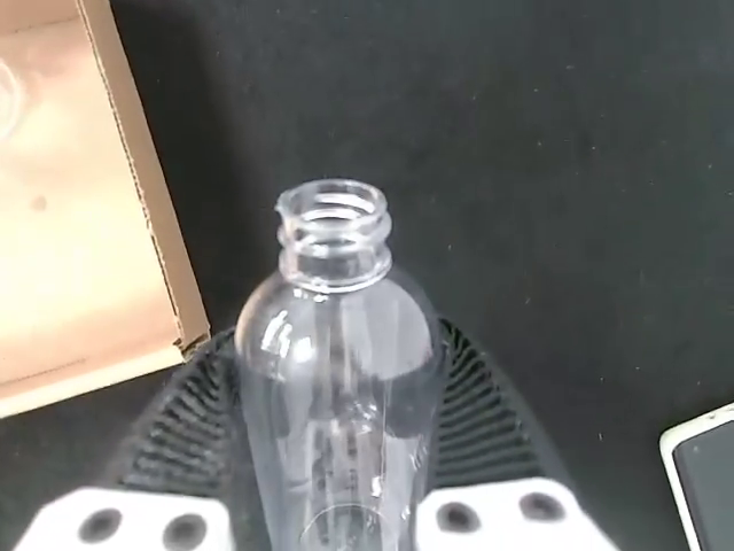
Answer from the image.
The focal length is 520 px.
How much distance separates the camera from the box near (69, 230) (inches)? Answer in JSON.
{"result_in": 8.5}
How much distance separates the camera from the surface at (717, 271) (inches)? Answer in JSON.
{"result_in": 9.6}
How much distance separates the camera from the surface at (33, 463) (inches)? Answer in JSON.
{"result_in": 8.7}
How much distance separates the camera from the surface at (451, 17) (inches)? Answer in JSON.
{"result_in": 9.0}
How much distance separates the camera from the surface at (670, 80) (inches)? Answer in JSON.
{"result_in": 9.4}
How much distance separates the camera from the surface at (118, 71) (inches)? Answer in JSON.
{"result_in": 7.7}
